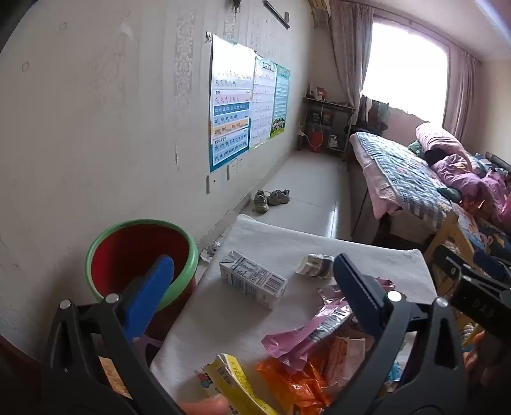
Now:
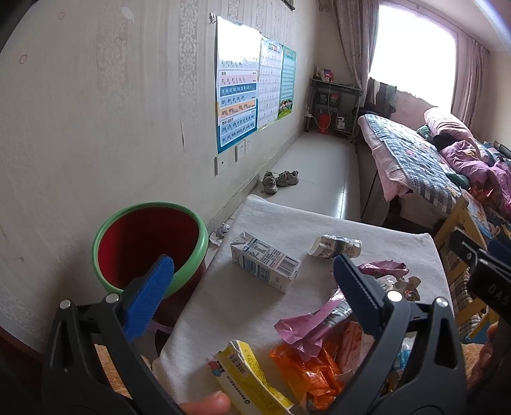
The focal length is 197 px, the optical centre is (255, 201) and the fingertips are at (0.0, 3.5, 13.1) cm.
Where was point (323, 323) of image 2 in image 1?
[308, 338]
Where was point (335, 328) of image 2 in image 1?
[320, 343]
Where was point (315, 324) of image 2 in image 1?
[300, 339]
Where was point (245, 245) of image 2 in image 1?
[234, 263]
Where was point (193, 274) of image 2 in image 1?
[184, 288]
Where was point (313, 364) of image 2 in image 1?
[299, 377]
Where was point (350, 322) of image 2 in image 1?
[335, 338]
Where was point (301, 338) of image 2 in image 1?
[286, 353]
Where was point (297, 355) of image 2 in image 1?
[283, 368]
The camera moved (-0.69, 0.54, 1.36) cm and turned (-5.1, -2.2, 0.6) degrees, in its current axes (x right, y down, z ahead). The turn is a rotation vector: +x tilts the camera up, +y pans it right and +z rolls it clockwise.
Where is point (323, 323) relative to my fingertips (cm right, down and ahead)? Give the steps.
Match in image 1: (308, 338)
Lens distortion: too large to triangulate
Depth ≈ 19.5 cm
Right of the camera ≈ 8.3 cm
Down from the camera ≈ 14.9 cm
From the fingertips = (right, down, depth) - fingertips = (8.3, 14.9, 19.5) - (0.0, 3.5, 13.1) = (8.3, 11.4, 6.4) cm
Between the fingers? no
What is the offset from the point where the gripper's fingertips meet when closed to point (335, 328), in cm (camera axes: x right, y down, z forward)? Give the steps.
Match in image 1: (320, 343)
Lens distortion: too large to triangulate
Depth ≈ 19.0 cm
Right of the camera ≈ 9.9 cm
Down from the camera ≈ 15.7 cm
From the fingertips = (right, down, depth) - fingertips = (9.9, 15.7, 19.0) - (0.0, 3.5, 13.1) = (9.9, 12.2, 5.9) cm
Between the fingers? no
